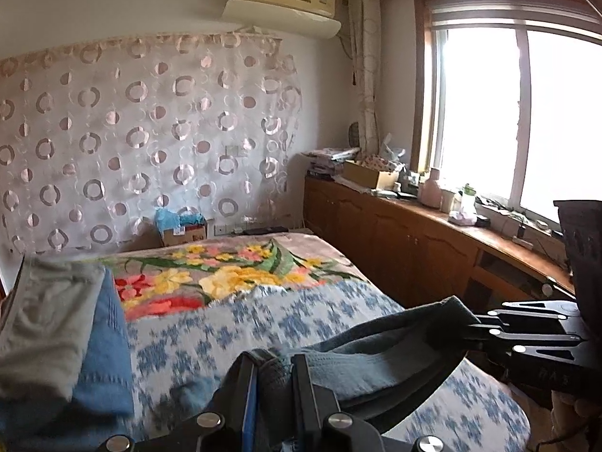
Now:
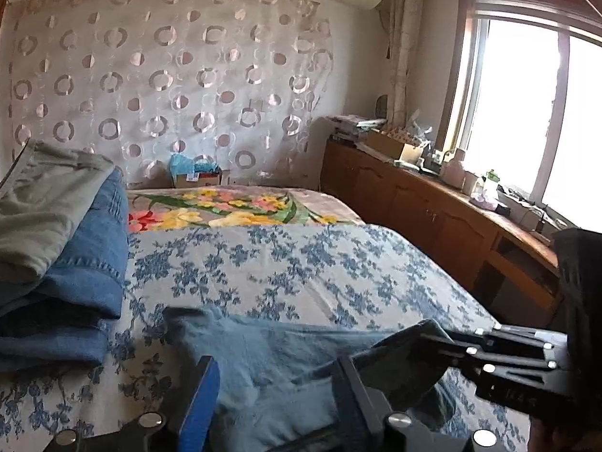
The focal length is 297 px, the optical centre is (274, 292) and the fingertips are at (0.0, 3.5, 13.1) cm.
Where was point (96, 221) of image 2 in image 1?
[101, 338]
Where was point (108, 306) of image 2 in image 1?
[124, 410]
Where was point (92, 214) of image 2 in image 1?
[96, 330]
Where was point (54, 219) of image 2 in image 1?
[68, 347]
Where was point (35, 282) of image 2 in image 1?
[65, 403]
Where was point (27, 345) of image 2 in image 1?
[63, 443]
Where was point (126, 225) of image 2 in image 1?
[124, 330]
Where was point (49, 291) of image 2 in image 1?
[76, 406]
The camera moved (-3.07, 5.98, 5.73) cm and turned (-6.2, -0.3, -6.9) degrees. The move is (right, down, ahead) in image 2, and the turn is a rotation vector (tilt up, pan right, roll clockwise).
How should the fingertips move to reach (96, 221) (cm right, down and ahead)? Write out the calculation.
Match in image 1: (101, 338)
Lens distortion: too large to triangulate
Depth by eye: about 22.6 cm
Right of the camera: about -16.0 cm
Down from the camera: about -6.4 cm
Offset = (right, down, depth) - fingertips = (-16.0, -6.4, 22.6) - (0.0, 3.5, 13.1) = (-16.0, -9.9, 9.5) cm
Between the fingers? no
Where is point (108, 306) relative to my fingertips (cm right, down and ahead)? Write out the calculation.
Match in image 1: (124, 410)
Lens distortion: too large to triangulate
Depth by eye: about 20.2 cm
Right of the camera: about -12.7 cm
Down from the camera: about 1.1 cm
Offset = (right, down, depth) - fingertips = (-12.7, 1.1, 20.2) - (0.0, 3.5, 13.1) = (-12.7, -2.4, 7.1) cm
Between the fingers? no
